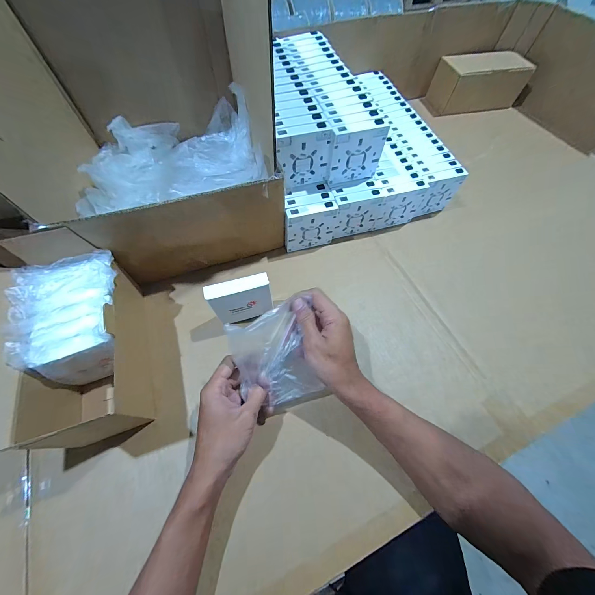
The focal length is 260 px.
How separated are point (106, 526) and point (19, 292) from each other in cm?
28.8

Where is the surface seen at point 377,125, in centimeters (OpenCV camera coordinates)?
(11.7, -25.2, 38.5)

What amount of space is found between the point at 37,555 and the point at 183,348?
25.4 centimetres

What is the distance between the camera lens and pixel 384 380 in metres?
0.39

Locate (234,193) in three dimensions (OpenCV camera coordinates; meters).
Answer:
(-0.084, -0.138, 0.348)

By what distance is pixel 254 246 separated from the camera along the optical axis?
1.479 ft

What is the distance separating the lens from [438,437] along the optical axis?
11.82 inches

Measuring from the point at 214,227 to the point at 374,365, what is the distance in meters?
0.32

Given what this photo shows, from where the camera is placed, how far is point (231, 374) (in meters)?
0.33

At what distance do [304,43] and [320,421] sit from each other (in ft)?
2.11

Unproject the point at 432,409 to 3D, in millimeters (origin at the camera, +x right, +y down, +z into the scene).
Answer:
(191, 158, 370)

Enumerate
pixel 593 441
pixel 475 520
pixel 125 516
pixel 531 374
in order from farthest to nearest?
pixel 593 441
pixel 531 374
pixel 125 516
pixel 475 520

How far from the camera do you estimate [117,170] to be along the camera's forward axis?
1.469 feet

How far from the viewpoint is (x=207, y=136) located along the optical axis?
1.789 ft

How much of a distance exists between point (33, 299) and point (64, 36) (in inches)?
15.21

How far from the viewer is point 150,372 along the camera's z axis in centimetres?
37.3

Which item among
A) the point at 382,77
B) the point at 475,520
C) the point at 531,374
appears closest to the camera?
the point at 475,520

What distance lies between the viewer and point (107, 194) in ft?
1.41

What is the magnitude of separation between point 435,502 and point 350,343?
0.20 meters

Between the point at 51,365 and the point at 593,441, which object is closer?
the point at 51,365

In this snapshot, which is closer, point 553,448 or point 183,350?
point 183,350

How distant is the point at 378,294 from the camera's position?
1.489 ft

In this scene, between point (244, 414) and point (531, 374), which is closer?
point (244, 414)
